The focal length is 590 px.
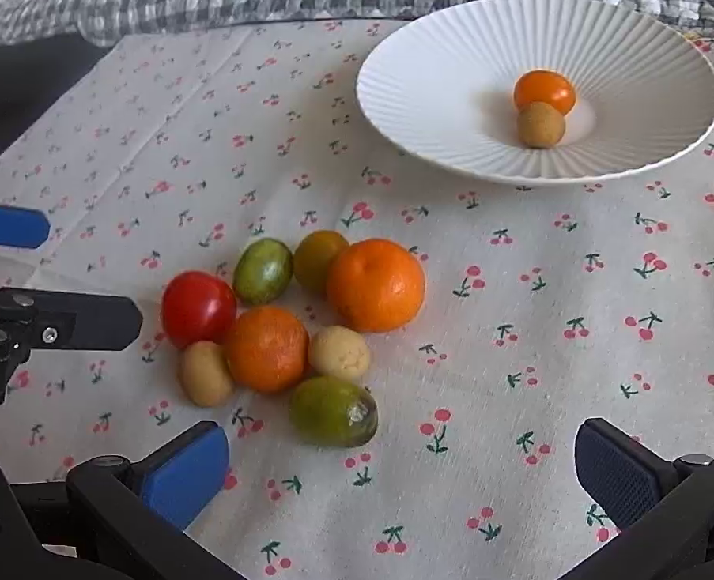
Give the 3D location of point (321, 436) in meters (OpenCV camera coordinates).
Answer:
(-0.014, 0.056, 0.222)

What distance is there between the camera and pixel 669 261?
25.3 cm

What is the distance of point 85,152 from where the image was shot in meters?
0.437

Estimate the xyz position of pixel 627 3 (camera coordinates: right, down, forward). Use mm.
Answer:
(202, -219, 376)

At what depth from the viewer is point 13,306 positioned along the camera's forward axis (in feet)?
0.496

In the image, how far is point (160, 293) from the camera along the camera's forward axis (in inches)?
12.29

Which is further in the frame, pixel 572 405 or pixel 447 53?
pixel 447 53

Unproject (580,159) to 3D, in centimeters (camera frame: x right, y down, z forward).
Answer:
(11.4, -6.7, 28.2)

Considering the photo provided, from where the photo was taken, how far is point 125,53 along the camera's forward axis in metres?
0.554

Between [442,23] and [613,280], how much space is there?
8.91 inches

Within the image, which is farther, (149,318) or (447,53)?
(447,53)

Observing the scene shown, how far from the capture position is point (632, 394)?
0.700 feet

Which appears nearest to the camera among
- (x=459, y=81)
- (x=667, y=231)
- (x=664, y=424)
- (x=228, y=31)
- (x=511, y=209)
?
(x=664, y=424)

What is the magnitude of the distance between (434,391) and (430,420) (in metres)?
0.013

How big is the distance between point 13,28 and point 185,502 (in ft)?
2.803

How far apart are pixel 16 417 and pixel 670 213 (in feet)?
1.190

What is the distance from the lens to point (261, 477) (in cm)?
22.8

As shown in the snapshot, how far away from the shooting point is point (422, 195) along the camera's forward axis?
31.7 cm

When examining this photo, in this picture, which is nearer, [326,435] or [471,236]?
[326,435]

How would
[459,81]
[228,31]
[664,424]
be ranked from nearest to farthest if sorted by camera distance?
1. [664,424]
2. [459,81]
3. [228,31]

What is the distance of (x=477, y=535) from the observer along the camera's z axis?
0.637 ft

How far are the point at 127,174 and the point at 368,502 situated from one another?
0.300 metres

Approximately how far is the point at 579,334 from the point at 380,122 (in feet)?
0.492
